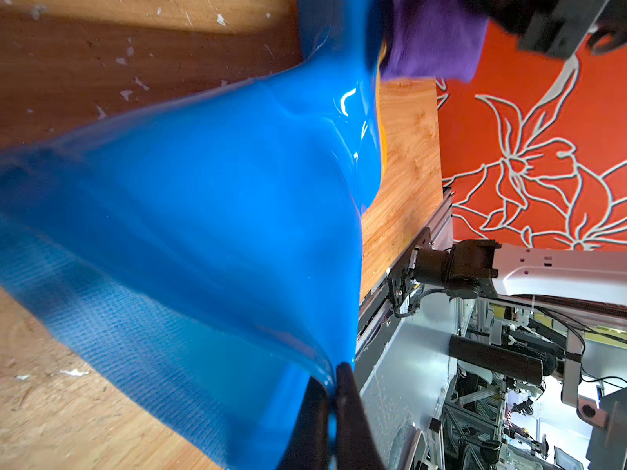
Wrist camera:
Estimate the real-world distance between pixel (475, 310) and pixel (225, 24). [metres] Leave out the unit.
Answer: 1.305
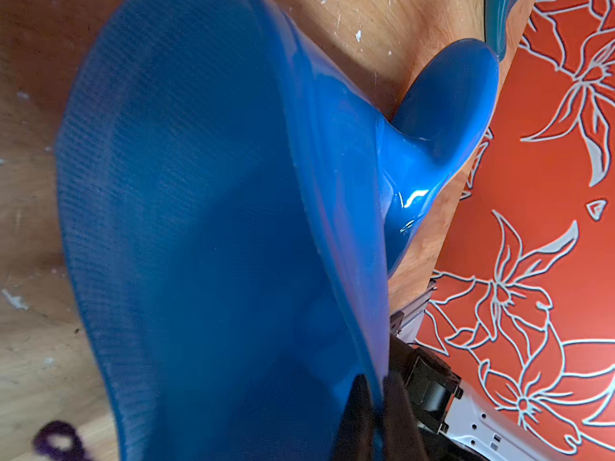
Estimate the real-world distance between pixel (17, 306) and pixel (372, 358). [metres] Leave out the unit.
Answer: 0.147
